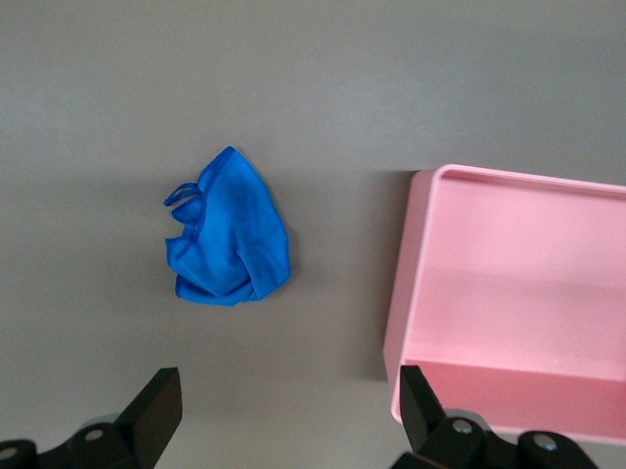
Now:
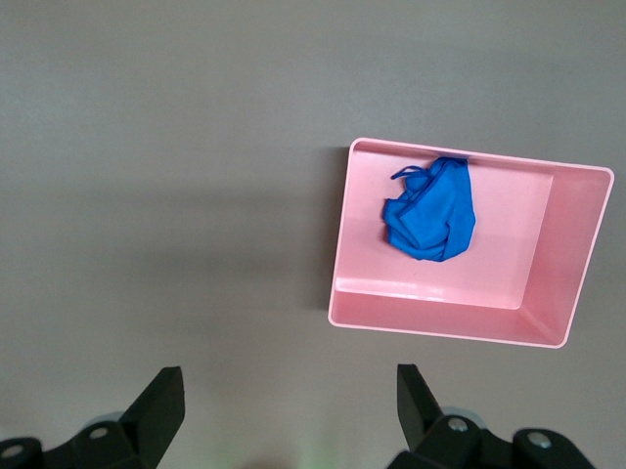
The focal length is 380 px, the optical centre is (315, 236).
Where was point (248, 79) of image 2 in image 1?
[279, 79]
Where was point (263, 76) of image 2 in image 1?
[299, 75]
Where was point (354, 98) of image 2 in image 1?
[421, 105]
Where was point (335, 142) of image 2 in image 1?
[394, 164]
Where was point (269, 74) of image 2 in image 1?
[307, 73]
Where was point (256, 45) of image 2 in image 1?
[291, 33]
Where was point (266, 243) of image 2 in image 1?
[298, 295]
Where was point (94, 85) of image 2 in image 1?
[70, 86]
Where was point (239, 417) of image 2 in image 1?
out of view
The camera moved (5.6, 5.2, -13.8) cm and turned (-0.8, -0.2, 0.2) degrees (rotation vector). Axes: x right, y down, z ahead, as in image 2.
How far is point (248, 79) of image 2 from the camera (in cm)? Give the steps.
Match in image 1: (279, 79)
Lens distortion: small
With the camera's turn undone = (279, 79) rotated by (0.8, 0.2, -0.2) degrees = (280, 73)
Parallax in x = 280 - 248 = 32 px
Pixels from centre = 280 - 315 = -35 px
Depth = (focal length · move right - pixels from centre · move ahead) / parallax = (380 · 5.6 - (-35) · (-13.8)) / 32 = (2128 - 483) / 32 = 1645 / 32 = 51.4 cm
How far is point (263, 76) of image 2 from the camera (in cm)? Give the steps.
Match in image 1: (299, 75)
Lens distortion: small
With the camera's turn undone = (299, 75) rotated by (0.8, 0.2, -0.2) degrees = (300, 69)
Parallax in x = 300 - 263 = 37 px
Pixels from centre = 300 - 315 = -15 px
Depth = (focal length · move right - pixels from centre · move ahead) / parallax = (380 · 5.6 - (-15) · (-13.8)) / 37 = (2128 - 207) / 37 = 1921 / 37 = 51.9 cm
